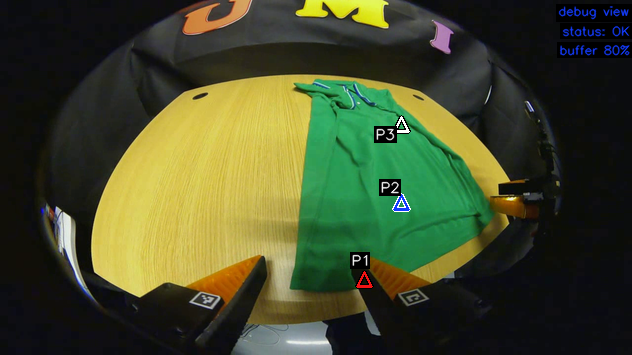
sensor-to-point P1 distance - 0.096 metres
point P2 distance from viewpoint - 0.186 metres
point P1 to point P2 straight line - 0.130 metres
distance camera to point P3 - 0.295 metres
